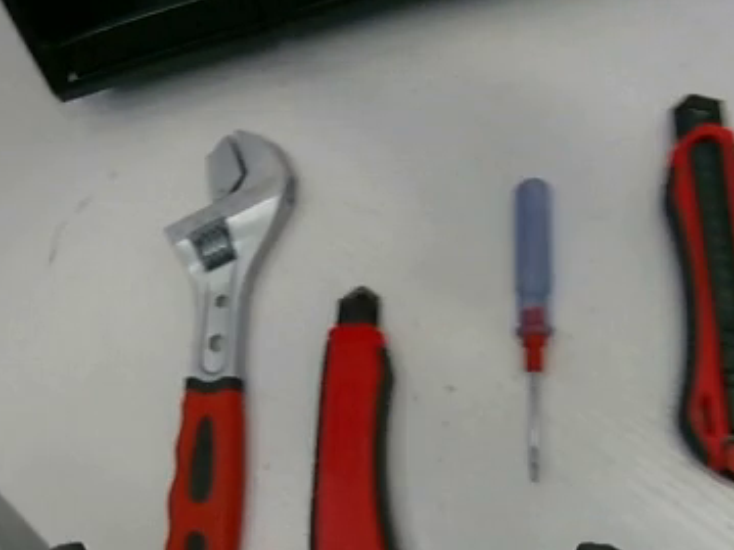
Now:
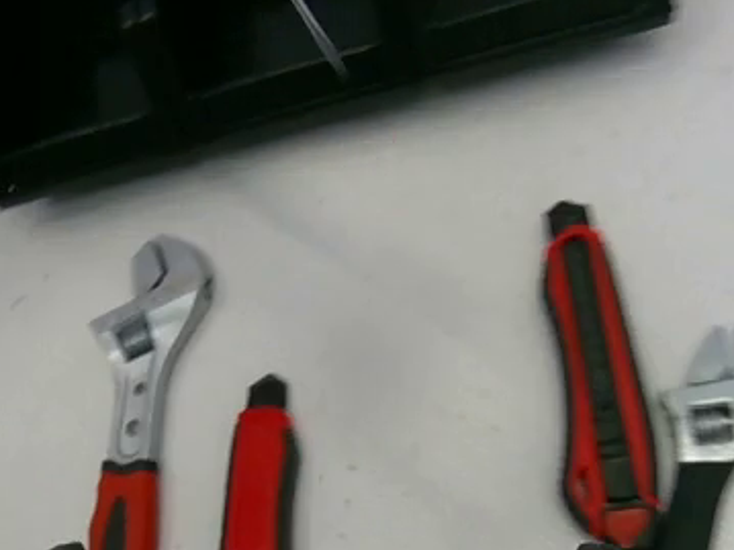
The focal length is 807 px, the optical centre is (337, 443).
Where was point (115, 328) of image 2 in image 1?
[193, 235]
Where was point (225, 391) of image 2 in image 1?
[312, 303]
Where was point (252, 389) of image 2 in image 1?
[342, 303]
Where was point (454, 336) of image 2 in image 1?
[563, 247]
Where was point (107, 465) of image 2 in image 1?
[190, 382]
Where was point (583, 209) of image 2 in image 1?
[717, 105]
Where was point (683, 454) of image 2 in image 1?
out of view
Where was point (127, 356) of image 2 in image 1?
[207, 266]
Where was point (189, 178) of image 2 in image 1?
[265, 64]
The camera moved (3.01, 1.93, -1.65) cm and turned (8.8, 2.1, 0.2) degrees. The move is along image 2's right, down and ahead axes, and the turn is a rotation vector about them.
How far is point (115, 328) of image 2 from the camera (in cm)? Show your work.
Match in image 1: (193, 235)
Lens distortion: small
With the camera's turn undone = (193, 235) rotated by (-8.8, -2.1, -0.2) degrees = (166, 363)
Shift in x = 166 - 115 = 51 px
Pixels from centre = 166 - 337 = -171 px
Depth = (focal length * move right - pixels from centre * move ahead) / shift = (807 * 3.01 - (-171) * (-1.65)) / 51 = (2429.07 - 282.15) / 51 = 2146.92 / 51 = 42.1 cm
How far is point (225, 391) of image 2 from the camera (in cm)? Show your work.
Match in image 1: (312, 303)
Lens distortion: small
With the camera's turn undone = (312, 303) rotated by (-8.8, -2.1, -0.2) degrees = (283, 428)
Shift in x = 283 - 225 = 58 px
Pixels from centre = 283 - 337 = -54 px
Depth = (focal length * move right - pixels from centre * move ahead) / shift = (807 * 3.01 - (-54) * (-1.65)) / 58 = (2429.07 - 89.1) / 58 = 2339.97 / 58 = 40.3 cm
